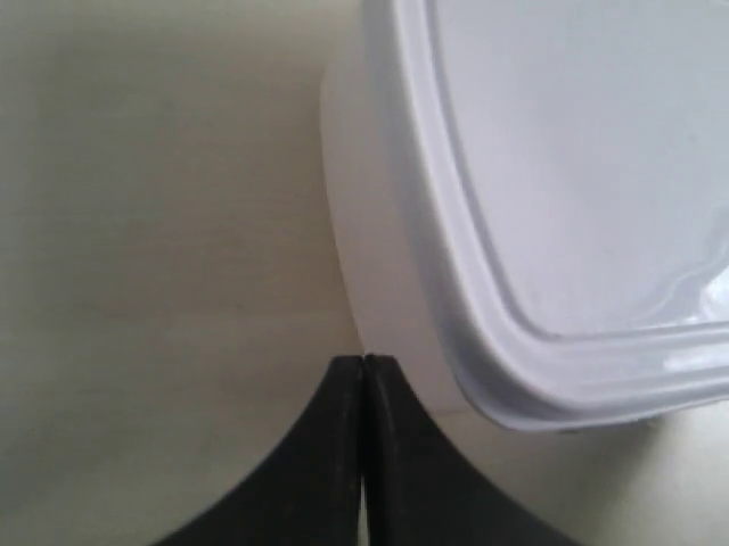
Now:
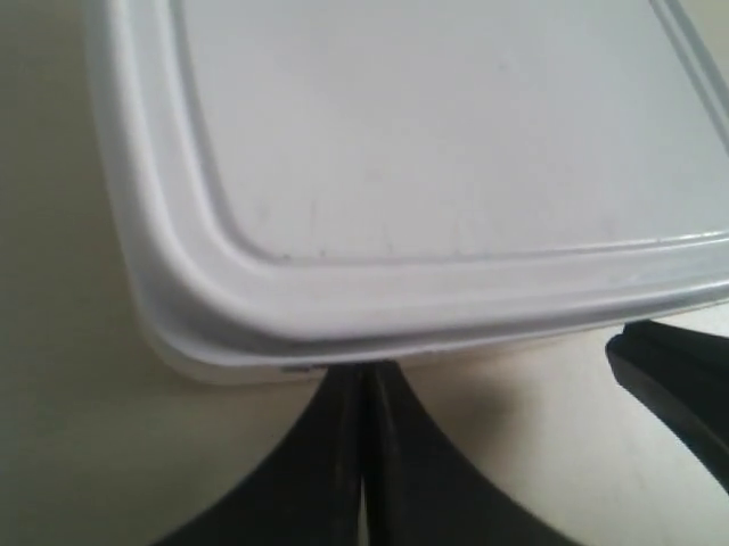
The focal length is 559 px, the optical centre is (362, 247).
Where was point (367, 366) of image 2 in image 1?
on the gripper
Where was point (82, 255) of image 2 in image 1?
[262, 55]
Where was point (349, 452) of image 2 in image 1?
on the gripper
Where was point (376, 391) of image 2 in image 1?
on the gripper
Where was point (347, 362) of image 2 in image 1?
on the gripper
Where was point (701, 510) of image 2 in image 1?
out of view
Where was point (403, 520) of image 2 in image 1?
on the gripper
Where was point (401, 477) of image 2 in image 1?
on the gripper
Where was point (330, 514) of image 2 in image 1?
on the gripper
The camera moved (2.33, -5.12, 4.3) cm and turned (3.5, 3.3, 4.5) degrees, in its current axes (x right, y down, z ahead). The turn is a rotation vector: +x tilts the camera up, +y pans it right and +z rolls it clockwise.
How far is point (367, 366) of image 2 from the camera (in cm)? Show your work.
Same point in image 1: it moves with the camera, so can't triangulate
Estimated depth ≈ 10.8 cm
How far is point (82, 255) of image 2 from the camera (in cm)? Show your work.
Same point in image 1: (262, 55)
Lens distortion: small
Corrected for the turn = (262, 55) rotated by (-3.5, -3.3, -4.5) degrees = (217, 100)
Disparity in y = 100 - 255 = -155 px
Pixels from centre = 100 - 247 = -147 px
Depth = (focal length * move down - pixels from centre * move ahead) / disparity = (559 * (-5.12) - (-147) * 4.3) / (-155) = (-2862.08 - (-632.1)) / (-155) = -2229.98 / (-155) = 14.4 cm
